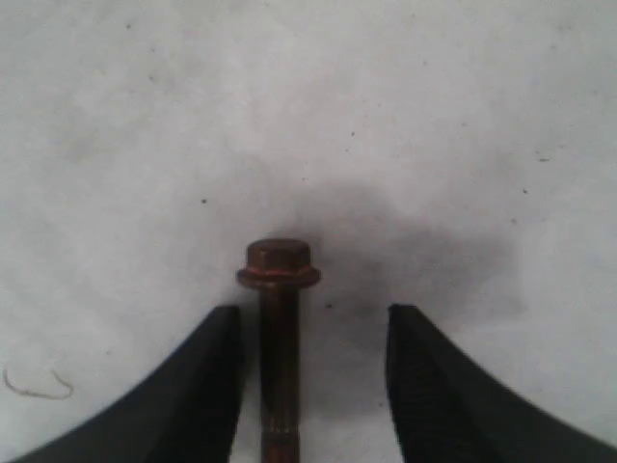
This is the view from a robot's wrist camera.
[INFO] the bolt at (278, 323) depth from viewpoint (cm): 11.3
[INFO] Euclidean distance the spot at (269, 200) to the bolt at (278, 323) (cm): 3.1
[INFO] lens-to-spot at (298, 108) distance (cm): 12.3
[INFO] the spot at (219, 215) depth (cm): 12.1
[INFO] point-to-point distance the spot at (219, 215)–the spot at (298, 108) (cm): 3.4
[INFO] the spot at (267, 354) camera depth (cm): 11.5
